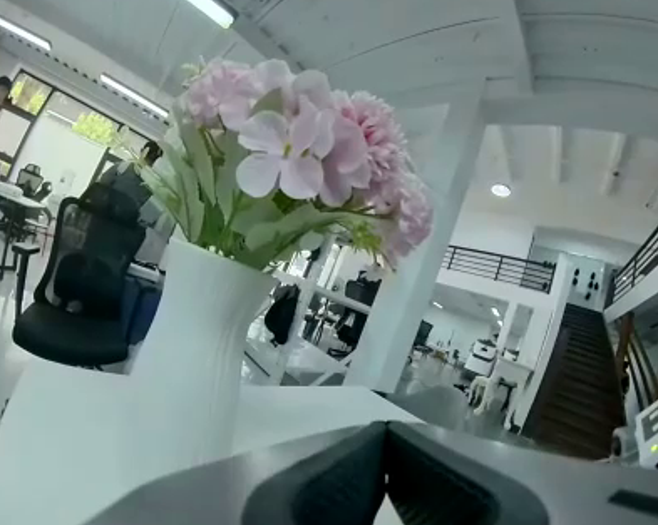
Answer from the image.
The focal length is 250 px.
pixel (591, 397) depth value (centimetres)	169.3
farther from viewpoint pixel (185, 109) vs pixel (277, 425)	pixel (277, 425)
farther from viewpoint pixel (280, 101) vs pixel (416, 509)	pixel (280, 101)
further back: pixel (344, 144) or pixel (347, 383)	pixel (347, 383)
